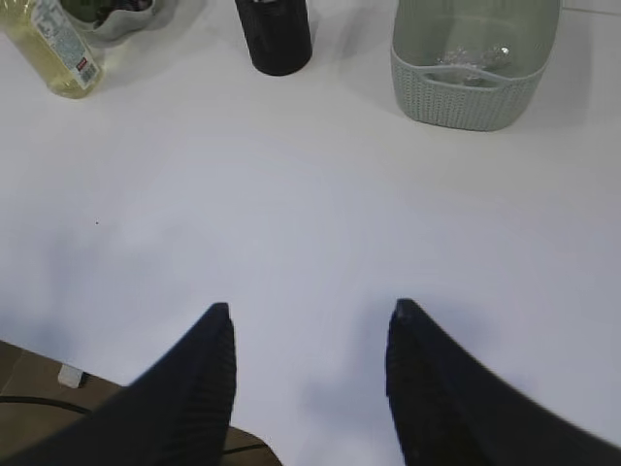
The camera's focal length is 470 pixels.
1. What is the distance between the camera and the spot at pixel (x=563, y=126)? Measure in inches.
~20.1in.
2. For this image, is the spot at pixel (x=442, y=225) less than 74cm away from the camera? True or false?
True.
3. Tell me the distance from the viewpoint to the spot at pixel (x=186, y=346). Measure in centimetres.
~9.4cm.
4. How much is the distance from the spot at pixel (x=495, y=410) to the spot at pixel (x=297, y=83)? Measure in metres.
~0.551m.
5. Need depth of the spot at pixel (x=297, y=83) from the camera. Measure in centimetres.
~58.7cm.
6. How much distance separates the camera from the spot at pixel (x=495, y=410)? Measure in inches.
~2.8in.
